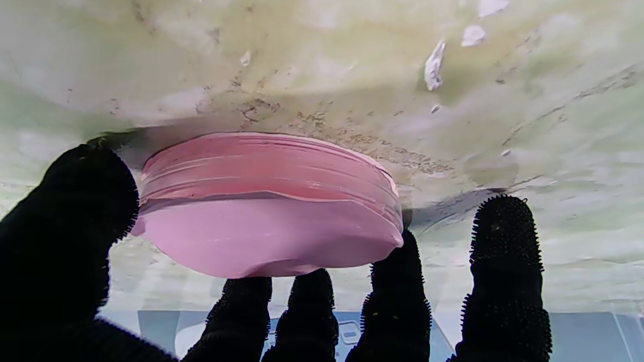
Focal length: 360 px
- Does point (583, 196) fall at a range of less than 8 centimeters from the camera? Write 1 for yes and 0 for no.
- 0
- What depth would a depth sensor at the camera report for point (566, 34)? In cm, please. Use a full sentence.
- Along the camera's viewing axis, point (566, 34) is 7.2 centimeters out.
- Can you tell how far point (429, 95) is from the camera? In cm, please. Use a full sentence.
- The distance from the camera to point (429, 95) is 8.7 centimeters.
